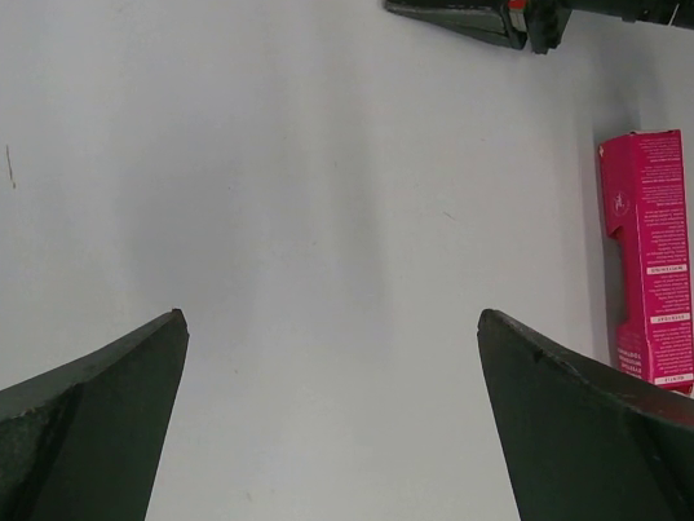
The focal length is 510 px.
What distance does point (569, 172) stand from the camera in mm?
333

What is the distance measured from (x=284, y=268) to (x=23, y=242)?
0.153 meters

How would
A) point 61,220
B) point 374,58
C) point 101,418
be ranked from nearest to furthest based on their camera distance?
1. point 101,418
2. point 61,220
3. point 374,58

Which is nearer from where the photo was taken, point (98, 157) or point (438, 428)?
point (98, 157)

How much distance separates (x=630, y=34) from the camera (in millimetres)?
339

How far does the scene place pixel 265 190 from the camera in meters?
0.308

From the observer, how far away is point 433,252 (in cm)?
32.1

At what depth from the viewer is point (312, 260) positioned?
1.022ft

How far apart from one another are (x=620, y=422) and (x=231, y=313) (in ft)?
0.833

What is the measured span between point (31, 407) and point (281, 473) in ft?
0.835

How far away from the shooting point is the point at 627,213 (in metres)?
0.310

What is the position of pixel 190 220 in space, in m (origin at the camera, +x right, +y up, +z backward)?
(-0.094, 0.024, -0.302)

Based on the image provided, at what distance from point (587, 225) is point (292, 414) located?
227mm

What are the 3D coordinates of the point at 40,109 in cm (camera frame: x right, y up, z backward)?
(-18.0, 8.9, -29.1)

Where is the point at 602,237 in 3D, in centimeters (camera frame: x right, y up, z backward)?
(17.0, 1.5, -33.7)

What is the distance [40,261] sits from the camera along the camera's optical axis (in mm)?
291

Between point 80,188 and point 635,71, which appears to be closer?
point 80,188

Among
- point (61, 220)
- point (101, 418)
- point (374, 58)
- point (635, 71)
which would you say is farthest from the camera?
point (635, 71)

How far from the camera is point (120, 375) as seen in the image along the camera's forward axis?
0.104 meters

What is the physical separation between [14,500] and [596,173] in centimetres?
35.2

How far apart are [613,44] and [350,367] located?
274 millimetres

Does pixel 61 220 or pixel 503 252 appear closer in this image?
pixel 61 220

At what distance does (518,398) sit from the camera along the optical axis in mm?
118
